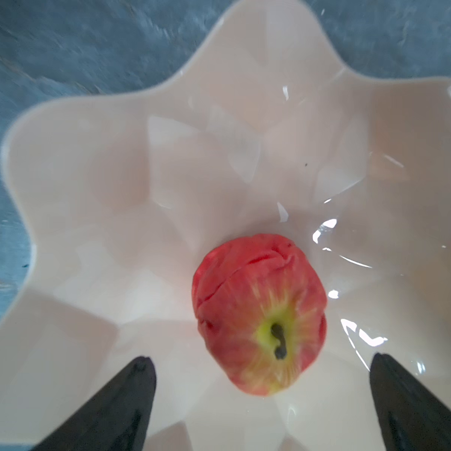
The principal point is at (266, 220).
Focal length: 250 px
hey, could you tell me where the apple is compared to the gripper's fingertips? i'd like x, y, z in inches, with the camera's axes being x right, y down, z forward. (0.0, -0.9, 0.4)
